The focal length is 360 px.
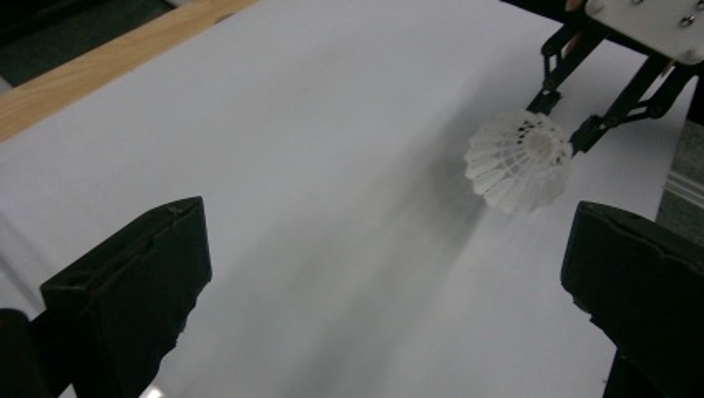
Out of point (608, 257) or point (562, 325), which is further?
point (562, 325)

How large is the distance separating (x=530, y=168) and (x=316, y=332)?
183 mm

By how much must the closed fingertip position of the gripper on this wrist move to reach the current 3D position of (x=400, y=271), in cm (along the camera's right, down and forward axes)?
(2.7, 4.7, 15.9)

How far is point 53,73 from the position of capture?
40.4 cm

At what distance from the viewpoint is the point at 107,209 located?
0.947 ft

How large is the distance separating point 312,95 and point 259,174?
0.111 meters

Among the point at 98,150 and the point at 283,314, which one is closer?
the point at 283,314

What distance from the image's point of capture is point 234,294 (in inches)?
10.10

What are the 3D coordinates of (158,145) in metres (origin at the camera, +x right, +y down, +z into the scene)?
(-0.177, -0.050, 0.328)

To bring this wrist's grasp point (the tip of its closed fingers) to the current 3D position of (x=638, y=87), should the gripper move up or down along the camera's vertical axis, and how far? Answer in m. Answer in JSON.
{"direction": "up", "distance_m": 0.076}

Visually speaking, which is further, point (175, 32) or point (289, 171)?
point (175, 32)

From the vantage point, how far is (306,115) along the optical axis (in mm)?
356

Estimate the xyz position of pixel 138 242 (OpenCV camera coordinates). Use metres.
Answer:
(-0.039, 0.008, 0.066)

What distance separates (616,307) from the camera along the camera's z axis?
0.073m

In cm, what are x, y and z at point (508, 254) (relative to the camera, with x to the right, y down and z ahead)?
(12.4, 4.4, 28.4)

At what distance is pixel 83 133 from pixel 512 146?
14.56 inches

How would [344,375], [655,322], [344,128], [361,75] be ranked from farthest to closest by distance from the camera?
[361,75] → [344,128] → [344,375] → [655,322]

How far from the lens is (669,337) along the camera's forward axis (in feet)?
0.205

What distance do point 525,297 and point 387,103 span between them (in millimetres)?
220

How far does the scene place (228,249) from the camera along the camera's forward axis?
275mm

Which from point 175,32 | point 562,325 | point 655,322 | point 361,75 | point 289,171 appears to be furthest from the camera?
point 175,32

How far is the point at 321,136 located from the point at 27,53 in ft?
5.567

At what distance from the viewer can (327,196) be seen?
0.305m

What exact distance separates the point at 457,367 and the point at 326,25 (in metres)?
0.396

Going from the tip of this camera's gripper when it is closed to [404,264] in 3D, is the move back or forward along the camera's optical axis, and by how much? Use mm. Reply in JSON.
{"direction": "forward", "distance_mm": 162}

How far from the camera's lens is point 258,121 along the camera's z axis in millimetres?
348

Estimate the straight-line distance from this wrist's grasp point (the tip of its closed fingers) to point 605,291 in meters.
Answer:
0.059
